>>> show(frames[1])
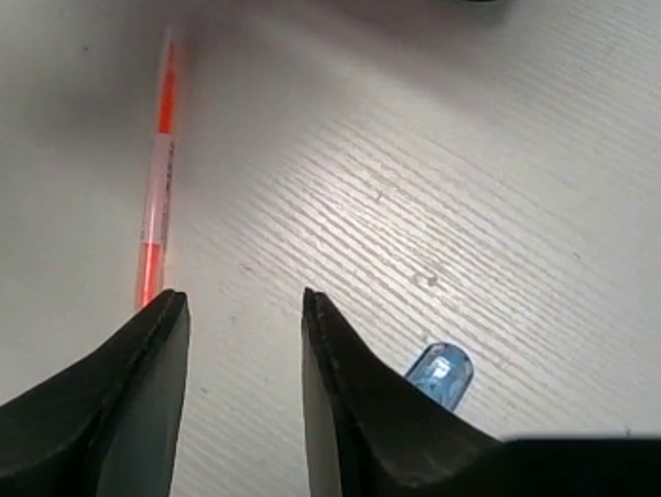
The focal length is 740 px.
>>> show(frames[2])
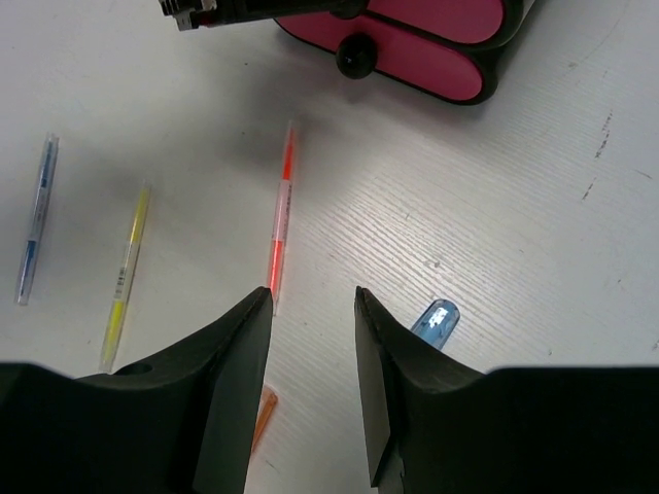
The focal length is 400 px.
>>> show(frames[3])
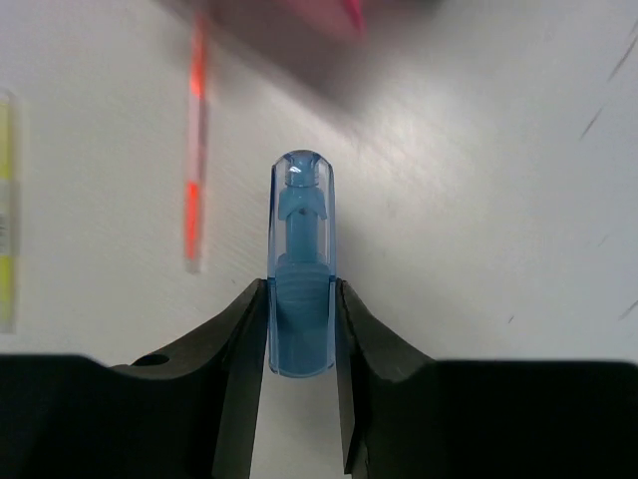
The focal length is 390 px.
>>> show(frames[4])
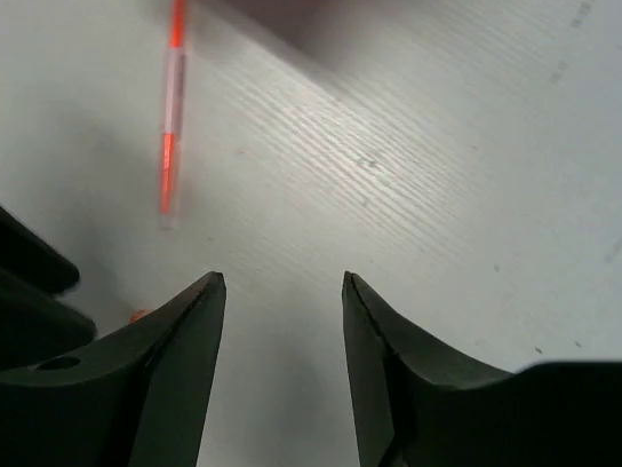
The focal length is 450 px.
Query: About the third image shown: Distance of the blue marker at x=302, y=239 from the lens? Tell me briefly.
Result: Depth: 13.3cm.
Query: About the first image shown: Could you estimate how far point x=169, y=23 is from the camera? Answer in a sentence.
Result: Its depth is about 33.2cm.
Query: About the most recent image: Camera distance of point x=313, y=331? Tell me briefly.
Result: Depth: 25.7cm.
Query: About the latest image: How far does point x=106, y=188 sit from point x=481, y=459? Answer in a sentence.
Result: That's roughly 25.8cm.
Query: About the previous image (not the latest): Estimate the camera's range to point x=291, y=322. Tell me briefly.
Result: Looks like 13.5cm.
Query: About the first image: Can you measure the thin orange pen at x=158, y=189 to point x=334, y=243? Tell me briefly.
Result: Somewhere around 7.9cm.
